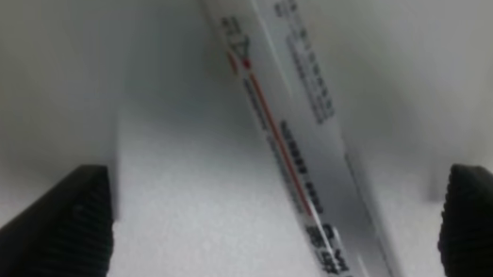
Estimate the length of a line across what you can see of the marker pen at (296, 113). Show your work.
Physical span ≈ 1.6 cm
Edges: (259, 130), (332, 99)
Span in pixels = √((332 − 259)² + (130 − 99)²) = 79 px
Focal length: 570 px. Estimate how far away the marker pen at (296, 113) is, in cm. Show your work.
Depth = focal length × physical span ÷ span in pixels = 570 × 1.6 ÷ 79 = 11.5 cm
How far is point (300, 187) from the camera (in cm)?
11.1
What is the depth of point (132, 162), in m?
0.121
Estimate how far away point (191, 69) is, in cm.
11.8
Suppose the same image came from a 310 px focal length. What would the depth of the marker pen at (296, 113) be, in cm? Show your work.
Depth = focal length × physical span ÷ span in pixels = 310 × 1.6 ÷ 79 = 6.3 cm
